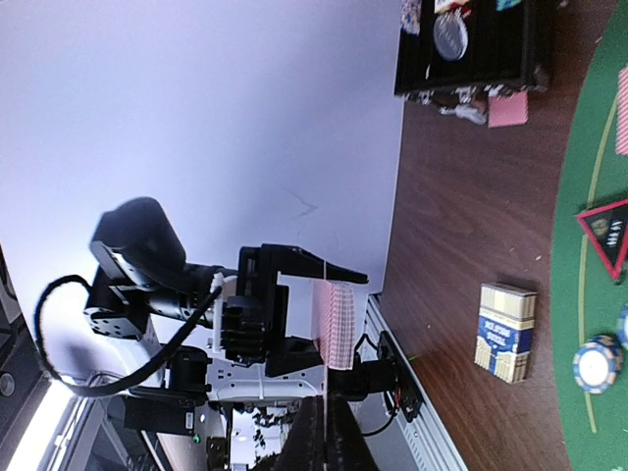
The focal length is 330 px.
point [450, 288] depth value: 0.419 meters
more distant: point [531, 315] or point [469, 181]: point [469, 181]
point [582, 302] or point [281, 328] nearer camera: point [582, 302]
